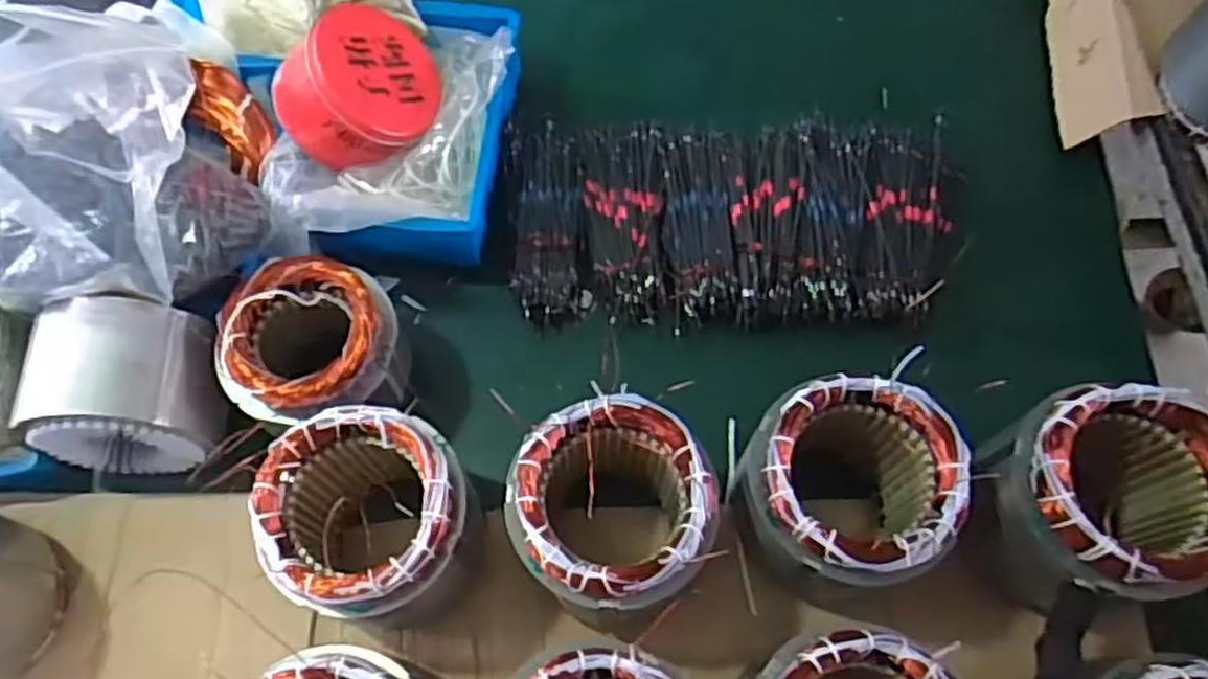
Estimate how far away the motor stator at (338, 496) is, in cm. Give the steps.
Edge pixels: (248, 512), (479, 513)
True size: about 18.3 cm
Size in the image = sqrt((479 - 248)^2 + (513 - 512)^2) = 231 px
Focal length: about 820 px
Depth = focal length * true size / size in the image = 820 * 18.3 / 231 = 65.0 cm
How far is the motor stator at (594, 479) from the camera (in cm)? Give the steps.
Edge pixels: (617, 392), (617, 633)
True size: about 18.2 cm
Size in the image = 633 - 392 = 241 px
Depth = focal length * true size / size in the image = 820 * 18.2 / 241 = 61.9 cm
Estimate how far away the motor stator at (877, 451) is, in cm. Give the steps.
Edge pixels: (739, 480), (971, 480)
True size: about 18.0 cm
Size in the image = 971 - 739 = 232 px
Depth = focal length * true size / size in the image = 820 * 18.0 / 232 = 63.6 cm
